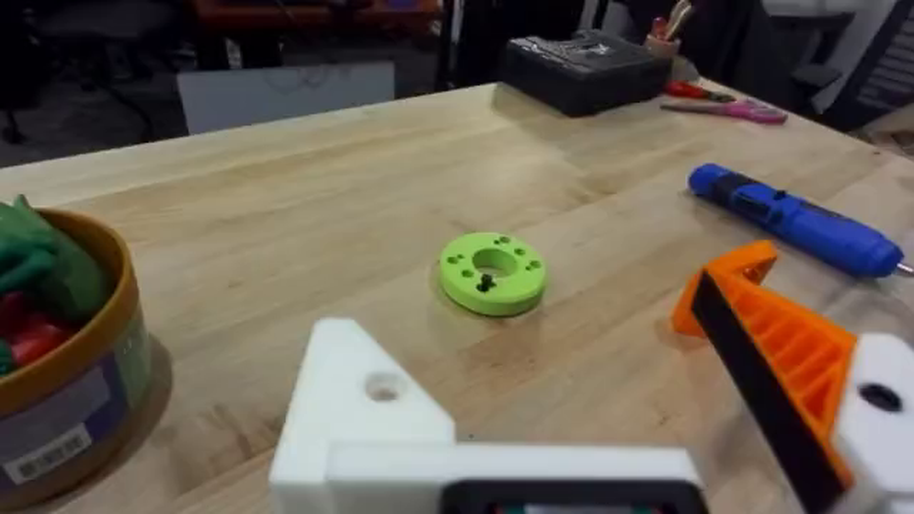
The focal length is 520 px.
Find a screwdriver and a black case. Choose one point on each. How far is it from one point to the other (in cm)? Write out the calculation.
Screwdriver: at (826, 234), depth ≈ 49.9 cm
Black case: at (589, 73), depth ≈ 70.3 cm
Gap in the image plane ≈ 28.8 cm
Depth gap = 70.3 − 49.9 = 20.4 cm
Distance = √(gap in the image plane² + depth gap²) = √(28.8² + 20.4²) = 35.3 cm
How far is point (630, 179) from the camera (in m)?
0.61
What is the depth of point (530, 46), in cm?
76.5
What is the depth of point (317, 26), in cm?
139.4
